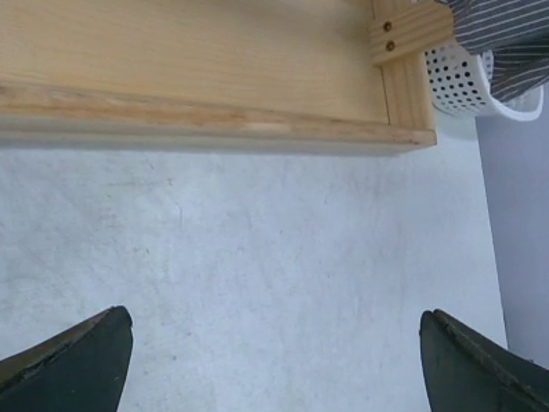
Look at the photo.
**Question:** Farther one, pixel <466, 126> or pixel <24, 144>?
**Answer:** I'd go with pixel <466, 126>.

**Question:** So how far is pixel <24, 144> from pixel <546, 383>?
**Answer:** 30.3 cm or so.

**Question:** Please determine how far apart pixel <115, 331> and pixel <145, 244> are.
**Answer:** Just about 23.4 cm.

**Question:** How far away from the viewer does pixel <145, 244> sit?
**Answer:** 36.4 cm.

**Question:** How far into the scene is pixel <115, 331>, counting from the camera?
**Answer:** Pixel <115, 331> sits about 13.5 cm away.

